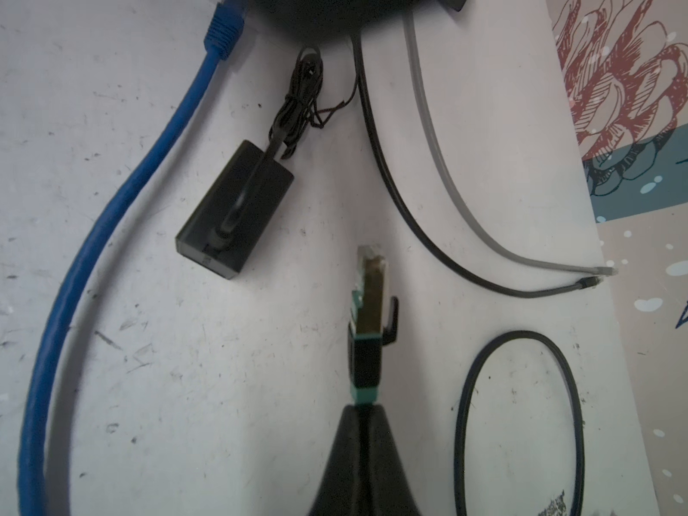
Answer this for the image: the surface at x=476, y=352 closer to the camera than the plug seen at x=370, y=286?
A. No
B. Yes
A
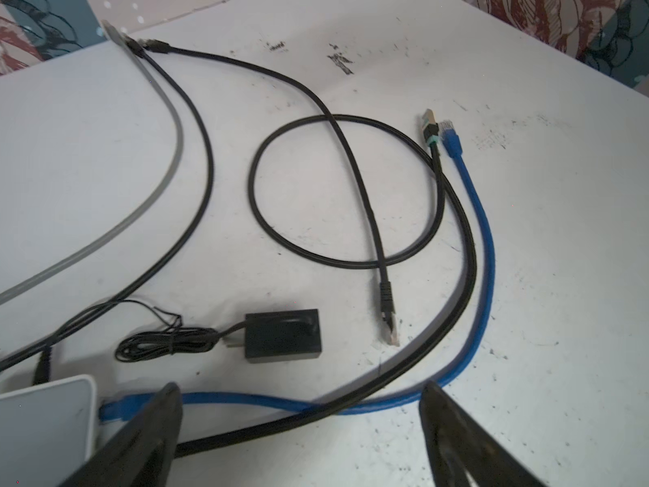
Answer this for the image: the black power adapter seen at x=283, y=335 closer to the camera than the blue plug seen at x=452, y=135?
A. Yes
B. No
A
